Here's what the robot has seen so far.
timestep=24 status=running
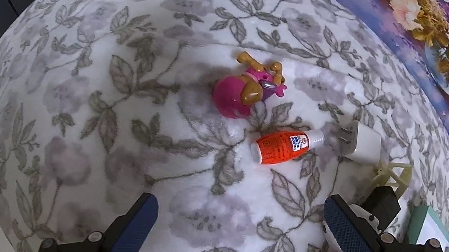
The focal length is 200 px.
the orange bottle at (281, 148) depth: 17.1 cm
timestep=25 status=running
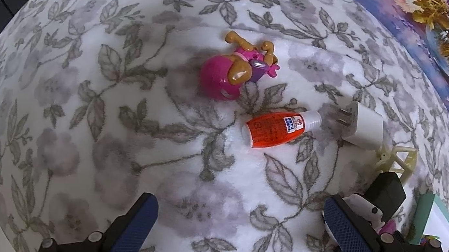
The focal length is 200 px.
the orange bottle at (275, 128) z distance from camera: 16.0 cm
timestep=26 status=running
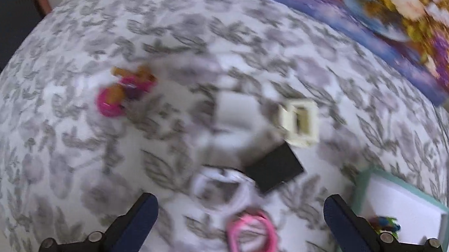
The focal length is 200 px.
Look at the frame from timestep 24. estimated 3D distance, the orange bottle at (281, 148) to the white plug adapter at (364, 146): 10.0 cm
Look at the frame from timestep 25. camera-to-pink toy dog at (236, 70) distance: 14.7 cm
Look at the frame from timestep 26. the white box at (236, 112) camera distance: 21.0 cm
